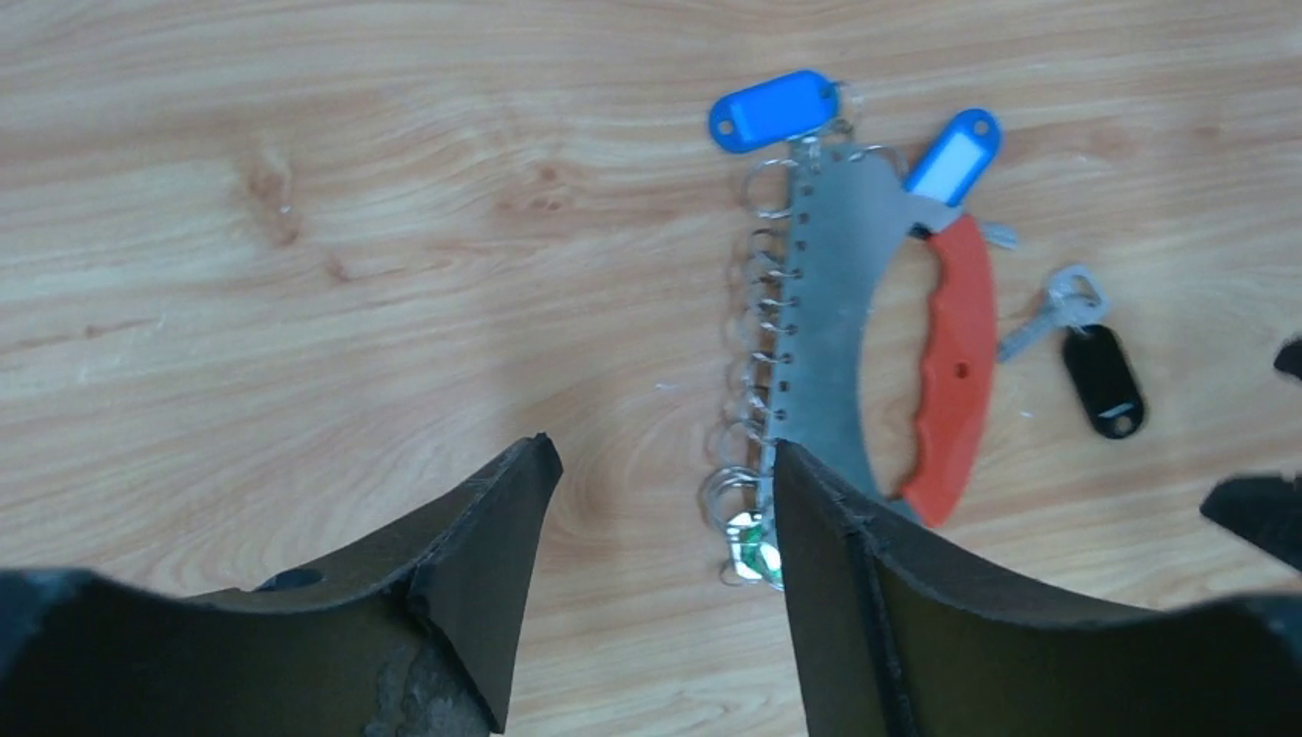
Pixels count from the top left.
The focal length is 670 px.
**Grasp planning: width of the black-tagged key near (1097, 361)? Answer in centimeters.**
2.2 centimeters

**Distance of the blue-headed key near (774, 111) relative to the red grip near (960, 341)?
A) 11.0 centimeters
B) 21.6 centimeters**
A

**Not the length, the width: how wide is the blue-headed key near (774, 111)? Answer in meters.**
0.021 meters

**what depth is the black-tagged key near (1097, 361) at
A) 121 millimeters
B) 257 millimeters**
B

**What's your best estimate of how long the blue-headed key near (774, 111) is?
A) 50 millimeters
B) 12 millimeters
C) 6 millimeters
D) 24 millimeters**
A

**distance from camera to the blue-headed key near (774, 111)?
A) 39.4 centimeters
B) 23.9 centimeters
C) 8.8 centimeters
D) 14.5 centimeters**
B

